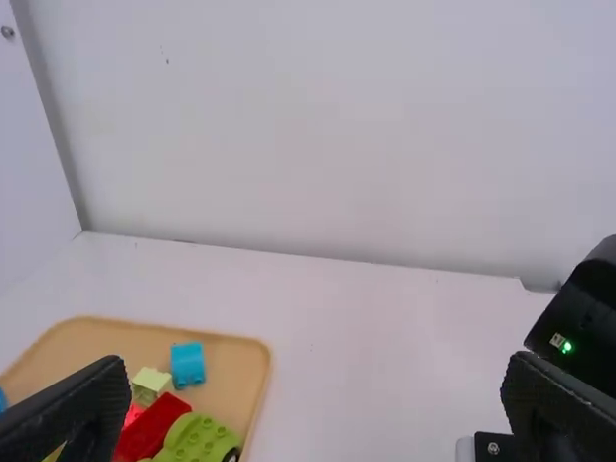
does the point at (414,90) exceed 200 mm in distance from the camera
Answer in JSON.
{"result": true}

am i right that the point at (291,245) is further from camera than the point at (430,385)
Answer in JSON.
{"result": true}

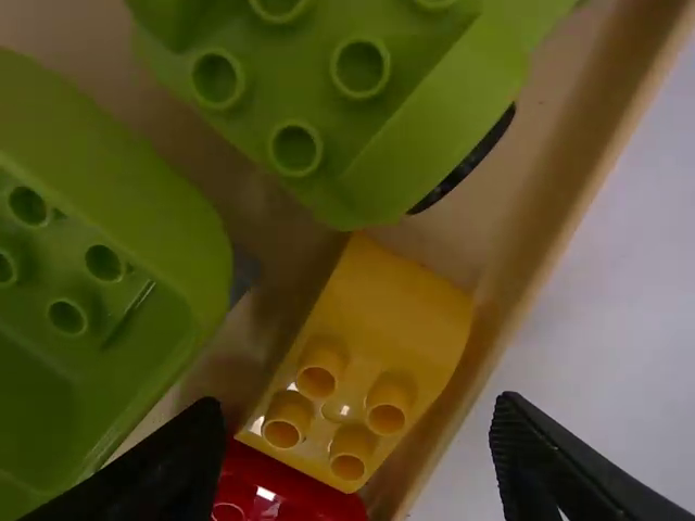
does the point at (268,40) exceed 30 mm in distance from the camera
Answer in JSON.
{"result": true}

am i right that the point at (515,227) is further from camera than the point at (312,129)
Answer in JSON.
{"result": true}

